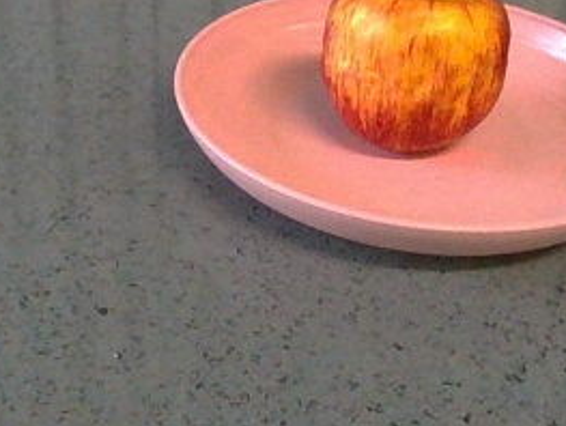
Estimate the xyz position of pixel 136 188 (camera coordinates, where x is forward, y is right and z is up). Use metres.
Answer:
(0.326, -0.056, 0.010)

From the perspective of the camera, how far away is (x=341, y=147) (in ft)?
1.14

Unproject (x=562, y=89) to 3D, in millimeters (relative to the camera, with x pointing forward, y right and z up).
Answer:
(382, 122, 55)

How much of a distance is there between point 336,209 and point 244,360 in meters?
0.06

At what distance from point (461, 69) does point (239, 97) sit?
0.10 meters

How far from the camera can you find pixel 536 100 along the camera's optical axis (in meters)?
0.38

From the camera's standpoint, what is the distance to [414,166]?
340mm

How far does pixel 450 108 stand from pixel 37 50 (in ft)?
0.71

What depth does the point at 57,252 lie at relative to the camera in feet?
0.96

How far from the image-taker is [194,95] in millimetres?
339

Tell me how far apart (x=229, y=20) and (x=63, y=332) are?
0.599 ft

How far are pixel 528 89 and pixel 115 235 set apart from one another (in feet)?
0.65

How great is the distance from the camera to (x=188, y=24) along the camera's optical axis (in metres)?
0.45

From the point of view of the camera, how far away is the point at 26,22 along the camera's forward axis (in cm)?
44.5

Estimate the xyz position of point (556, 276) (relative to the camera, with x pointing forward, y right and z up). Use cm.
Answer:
(30.1, 9.1, -2.0)

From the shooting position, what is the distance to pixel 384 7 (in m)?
0.31

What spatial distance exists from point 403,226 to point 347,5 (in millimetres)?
96

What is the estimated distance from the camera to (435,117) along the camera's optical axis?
316mm
